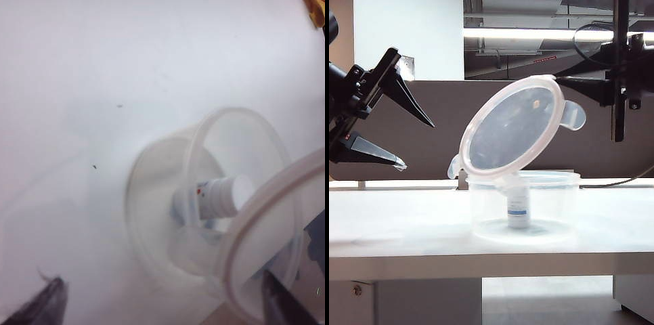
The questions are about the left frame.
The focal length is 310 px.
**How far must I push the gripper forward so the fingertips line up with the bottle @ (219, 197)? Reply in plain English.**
Around 5.4 inches to go.

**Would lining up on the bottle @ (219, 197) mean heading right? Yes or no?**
yes

